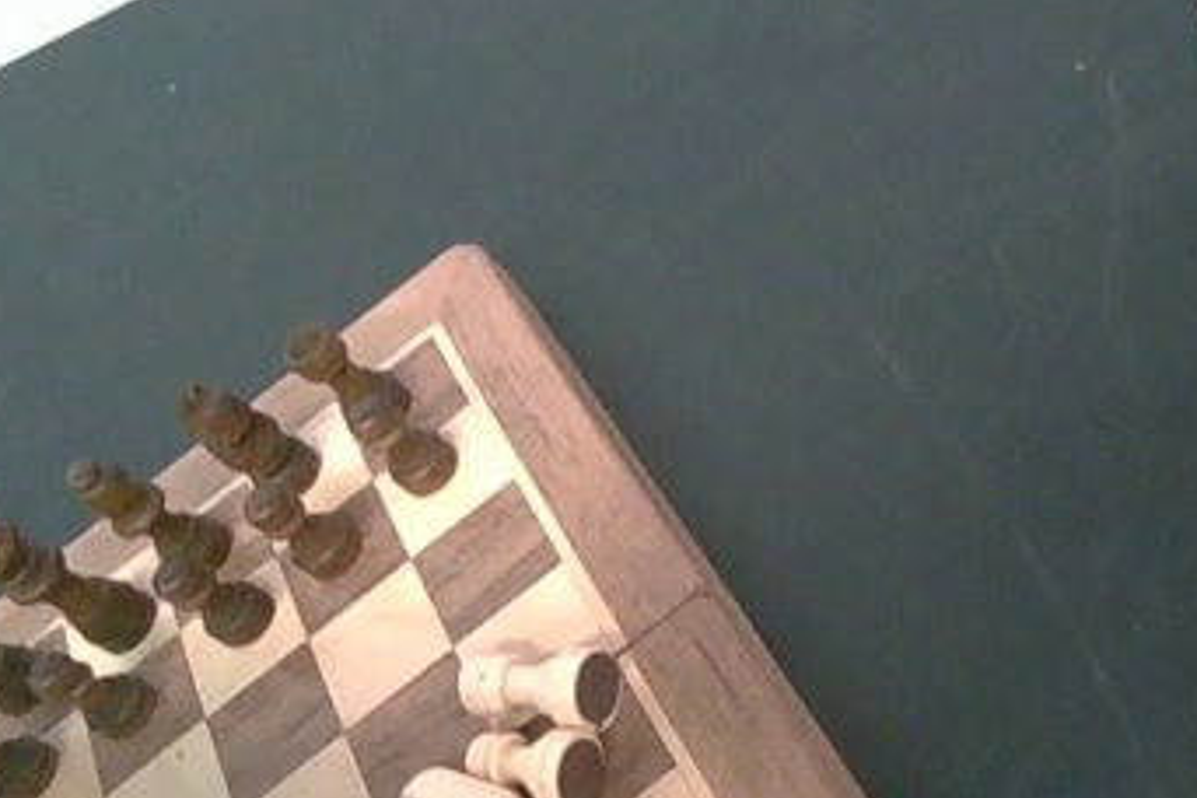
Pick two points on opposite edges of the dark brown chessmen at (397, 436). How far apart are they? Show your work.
Actual size ≈ 2.7 cm
Edge pixels: (362, 400), (443, 482)
Size in pixels = √((443 − 362)² + (482 − 400)²) = 115 px
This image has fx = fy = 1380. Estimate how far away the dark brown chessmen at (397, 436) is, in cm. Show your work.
Distance from the camera = focal length × actual size ÷ size in pixels = 1380 × 2.7 ÷ 115 = 32.4 cm
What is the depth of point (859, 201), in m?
0.36
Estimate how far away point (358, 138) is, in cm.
45.8
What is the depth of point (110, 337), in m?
0.45
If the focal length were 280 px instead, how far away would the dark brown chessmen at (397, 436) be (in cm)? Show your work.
Distance from the camera = focal length × actual size ÷ size in pixels = 280 × 2.7 ÷ 115 = 6.6 cm
